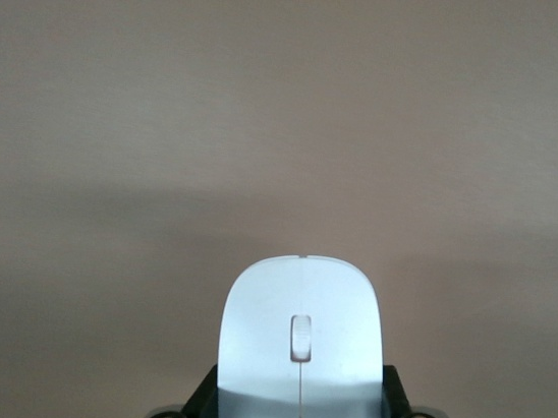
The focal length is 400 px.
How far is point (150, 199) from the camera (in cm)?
29.5
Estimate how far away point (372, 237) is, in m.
0.277
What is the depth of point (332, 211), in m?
0.278
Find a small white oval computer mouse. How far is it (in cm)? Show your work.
Position in the image: (302, 356)
Edge pixels: (218, 372), (381, 372)
Size in pixels = 381 - 218 = 163 px
Actual size: about 5.6 cm
Depth = focal length * actual size / size in pixels = 400 * 5.6 / 163 = 13.7 cm
